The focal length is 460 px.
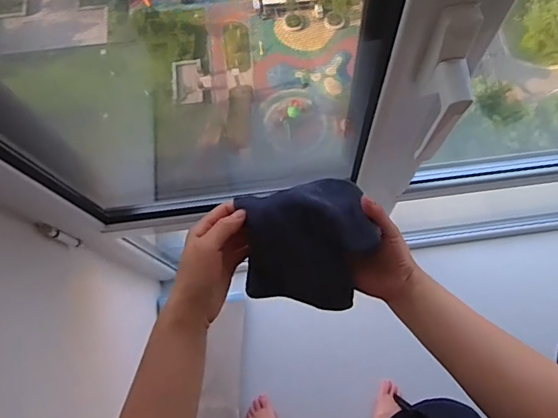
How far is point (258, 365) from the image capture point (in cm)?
139.1

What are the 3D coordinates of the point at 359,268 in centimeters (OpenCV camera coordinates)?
(8.9, 6.4, 50.3)

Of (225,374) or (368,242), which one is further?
(225,374)

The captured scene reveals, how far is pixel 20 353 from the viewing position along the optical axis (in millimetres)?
871

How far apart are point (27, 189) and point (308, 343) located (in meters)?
0.929

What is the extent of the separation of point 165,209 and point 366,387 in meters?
0.845

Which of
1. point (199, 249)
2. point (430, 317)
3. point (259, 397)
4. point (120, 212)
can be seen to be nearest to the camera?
point (199, 249)

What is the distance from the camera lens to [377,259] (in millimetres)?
497

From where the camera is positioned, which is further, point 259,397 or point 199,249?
point 259,397

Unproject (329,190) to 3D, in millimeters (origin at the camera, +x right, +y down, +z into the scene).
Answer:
(54, -20, 489)

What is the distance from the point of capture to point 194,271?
434 mm

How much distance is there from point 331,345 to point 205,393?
1.246 ft

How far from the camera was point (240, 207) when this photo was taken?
46.5cm

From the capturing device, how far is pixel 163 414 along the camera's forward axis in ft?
1.354

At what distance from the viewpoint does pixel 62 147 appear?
728mm

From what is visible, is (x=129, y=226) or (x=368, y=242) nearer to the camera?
(x=368, y=242)

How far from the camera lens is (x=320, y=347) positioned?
1.405m

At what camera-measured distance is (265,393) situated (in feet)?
4.540

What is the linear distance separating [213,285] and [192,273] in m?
0.024

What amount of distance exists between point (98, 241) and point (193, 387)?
67.1cm

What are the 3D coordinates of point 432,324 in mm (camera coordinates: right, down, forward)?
(161, 120, 480)

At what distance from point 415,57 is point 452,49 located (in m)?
0.048

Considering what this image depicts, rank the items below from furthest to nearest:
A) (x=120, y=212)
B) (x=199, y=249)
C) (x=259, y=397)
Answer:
1. (x=259, y=397)
2. (x=120, y=212)
3. (x=199, y=249)
